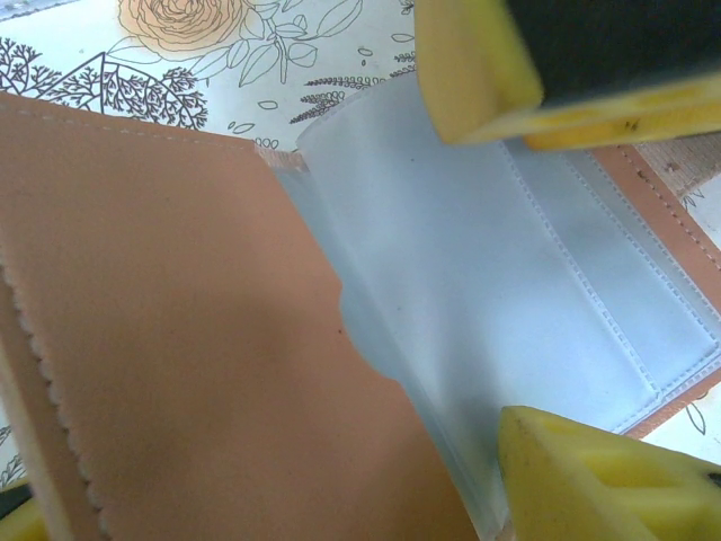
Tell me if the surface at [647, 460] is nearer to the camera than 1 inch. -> no
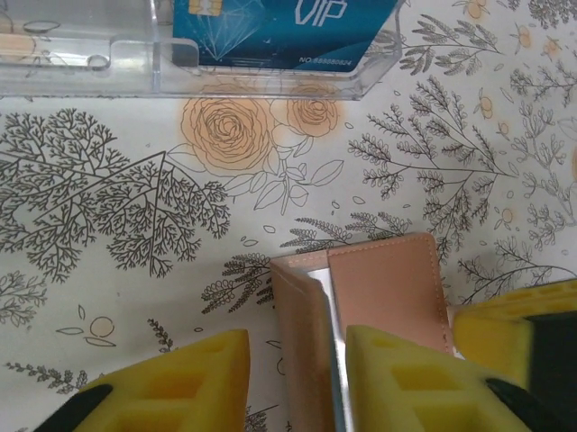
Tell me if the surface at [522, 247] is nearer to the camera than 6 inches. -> no
